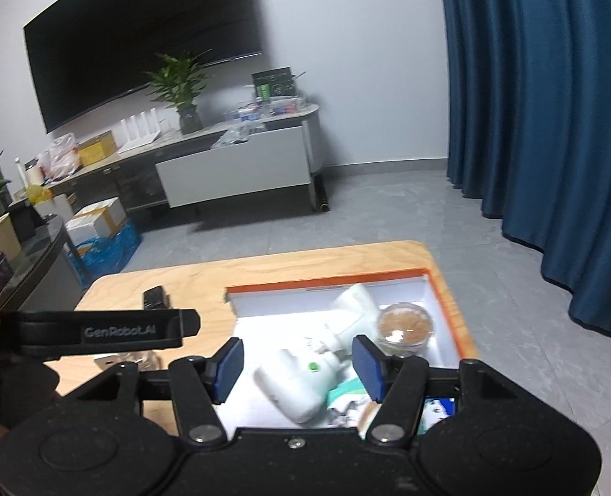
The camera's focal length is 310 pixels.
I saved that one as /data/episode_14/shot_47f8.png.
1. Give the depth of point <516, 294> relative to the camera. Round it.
0.80 m.
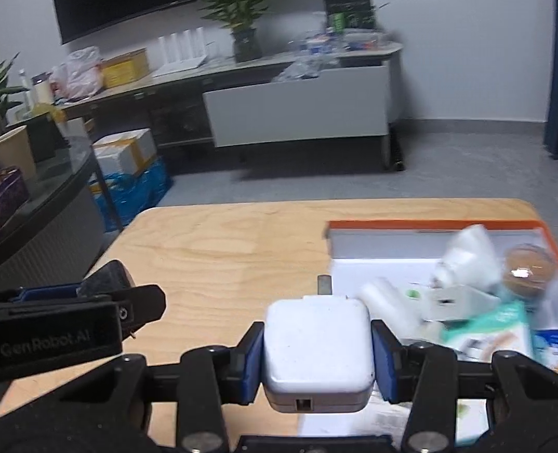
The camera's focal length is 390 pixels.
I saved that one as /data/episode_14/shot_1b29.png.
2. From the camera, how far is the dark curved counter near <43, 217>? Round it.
0.57 m.
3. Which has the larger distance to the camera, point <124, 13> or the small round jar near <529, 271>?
Point <124, 13>.
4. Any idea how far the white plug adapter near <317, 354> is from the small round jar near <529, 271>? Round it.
0.23 m.
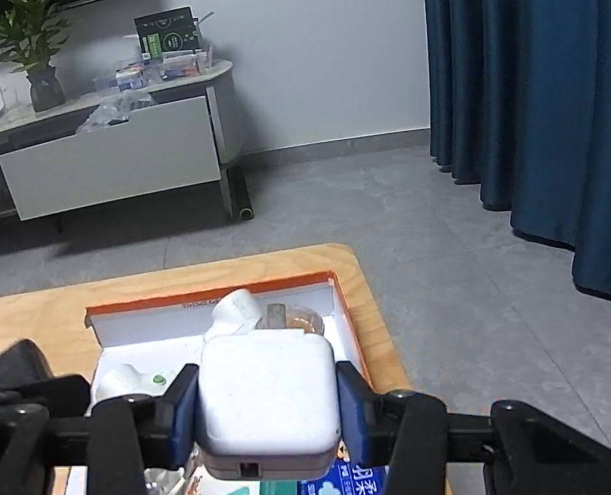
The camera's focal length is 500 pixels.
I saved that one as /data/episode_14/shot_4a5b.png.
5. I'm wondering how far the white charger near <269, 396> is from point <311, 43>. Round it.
1.67 m.
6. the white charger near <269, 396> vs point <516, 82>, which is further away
Point <516, 82>.
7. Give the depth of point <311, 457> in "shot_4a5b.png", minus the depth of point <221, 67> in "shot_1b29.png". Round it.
-1.25 m.
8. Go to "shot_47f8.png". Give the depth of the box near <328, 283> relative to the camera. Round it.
0.33 m.
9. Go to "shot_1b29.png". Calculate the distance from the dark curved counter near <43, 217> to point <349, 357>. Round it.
0.63 m.
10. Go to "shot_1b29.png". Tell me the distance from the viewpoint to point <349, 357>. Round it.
0.11 m.
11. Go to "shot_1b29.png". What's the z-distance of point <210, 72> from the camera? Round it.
1.32 m.
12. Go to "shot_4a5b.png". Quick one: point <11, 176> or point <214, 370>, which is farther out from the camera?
Point <11, 176>.
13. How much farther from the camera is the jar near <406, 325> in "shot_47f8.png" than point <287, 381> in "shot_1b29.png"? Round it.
0.13 m.
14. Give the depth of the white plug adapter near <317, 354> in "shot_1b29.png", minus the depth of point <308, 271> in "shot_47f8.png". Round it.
-0.31 m.
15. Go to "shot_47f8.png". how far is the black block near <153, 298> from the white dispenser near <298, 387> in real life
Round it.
0.26 m.
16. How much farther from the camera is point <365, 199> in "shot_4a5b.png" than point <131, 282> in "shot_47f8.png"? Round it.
1.05 m.
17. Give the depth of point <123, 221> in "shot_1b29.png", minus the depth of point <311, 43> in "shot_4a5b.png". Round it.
-0.28 m.
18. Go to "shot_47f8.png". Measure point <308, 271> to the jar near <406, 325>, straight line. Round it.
0.21 m.
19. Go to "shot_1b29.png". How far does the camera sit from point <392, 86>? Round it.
1.24 m.
